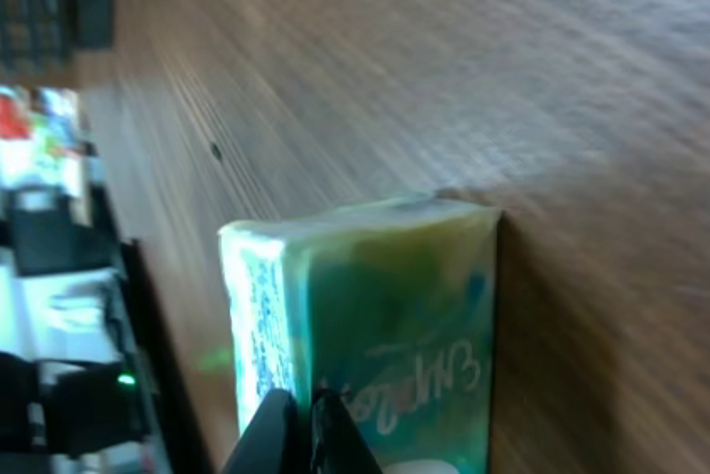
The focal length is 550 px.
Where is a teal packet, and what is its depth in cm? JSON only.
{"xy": [363, 281], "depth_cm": 9.2}
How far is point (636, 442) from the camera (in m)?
0.089
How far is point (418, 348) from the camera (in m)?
0.100
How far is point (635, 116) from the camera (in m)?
0.082
